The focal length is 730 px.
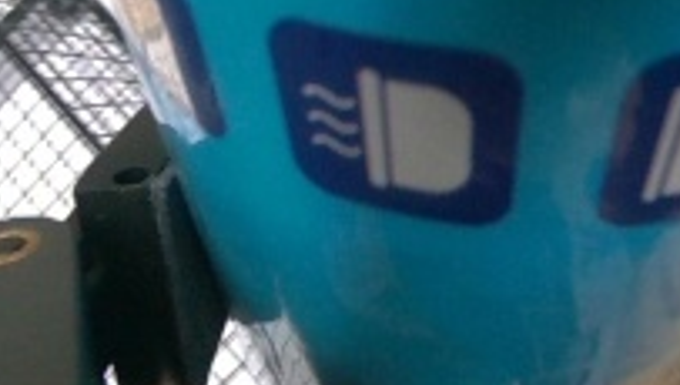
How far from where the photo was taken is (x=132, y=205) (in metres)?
0.079

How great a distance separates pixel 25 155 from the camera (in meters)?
0.363

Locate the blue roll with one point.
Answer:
(520, 61)

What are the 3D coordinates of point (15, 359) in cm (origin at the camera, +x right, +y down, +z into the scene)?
(-2.7, 1.4, 6.5)

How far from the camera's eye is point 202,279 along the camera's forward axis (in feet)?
0.289

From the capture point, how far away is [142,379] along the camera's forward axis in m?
0.088

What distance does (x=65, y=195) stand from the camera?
358 mm

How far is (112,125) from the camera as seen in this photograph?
35.2 centimetres

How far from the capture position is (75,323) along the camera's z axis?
68 mm

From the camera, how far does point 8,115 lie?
364 millimetres

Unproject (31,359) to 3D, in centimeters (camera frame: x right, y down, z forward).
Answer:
(-2.5, 1.4, 6.5)
